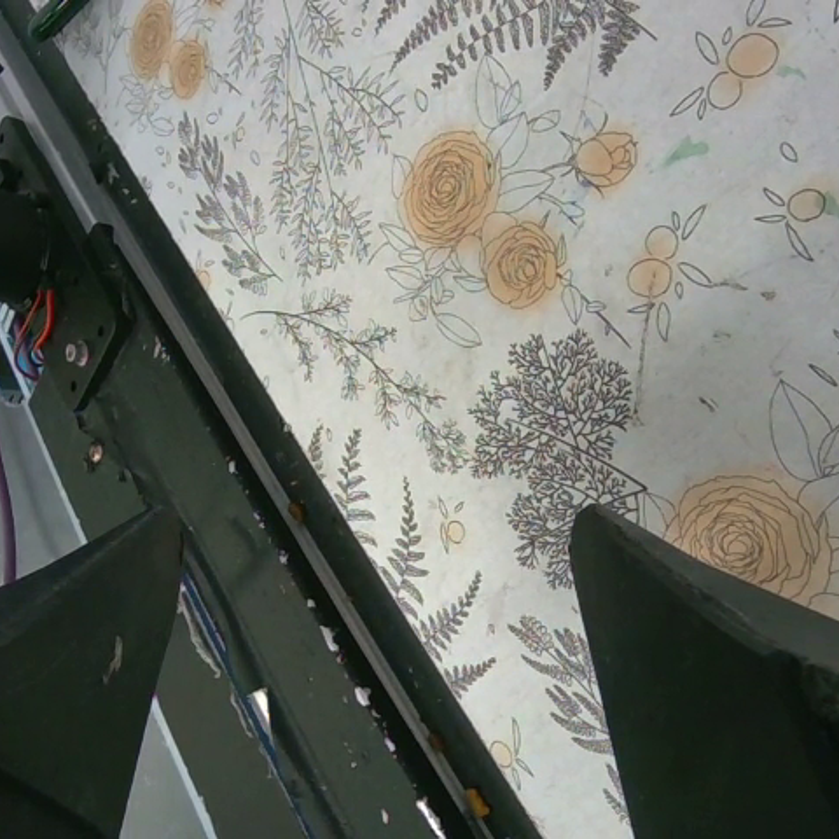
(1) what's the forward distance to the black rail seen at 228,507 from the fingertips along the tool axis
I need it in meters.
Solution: 0.106 m
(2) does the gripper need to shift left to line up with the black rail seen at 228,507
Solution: yes
